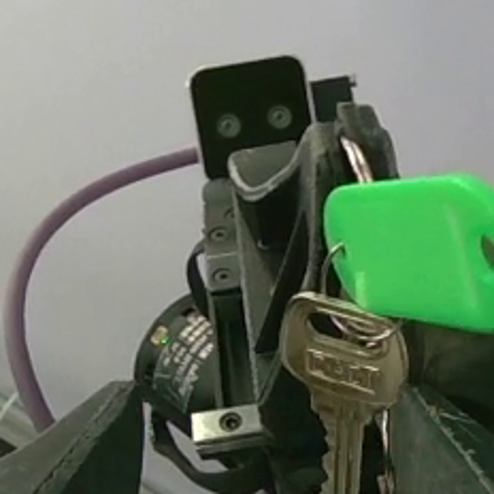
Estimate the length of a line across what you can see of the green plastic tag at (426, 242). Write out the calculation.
True size ≈ 2.0 cm
Edge pixels: (426, 177), (426, 322)
Size in the image = 322 - 177 = 145 px
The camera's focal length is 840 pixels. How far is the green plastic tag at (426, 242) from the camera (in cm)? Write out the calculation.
Depth = focal length · true size / size in the image = 840 · 2.0 / 145 = 11.6 cm
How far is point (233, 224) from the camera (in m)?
0.26
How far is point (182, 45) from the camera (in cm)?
69.1
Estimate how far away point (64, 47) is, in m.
0.69
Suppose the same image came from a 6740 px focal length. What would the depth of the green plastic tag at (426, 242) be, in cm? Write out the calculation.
Depth = focal length · true size / size in the image = 6740 · 2.0 / 145 = 93.0 cm
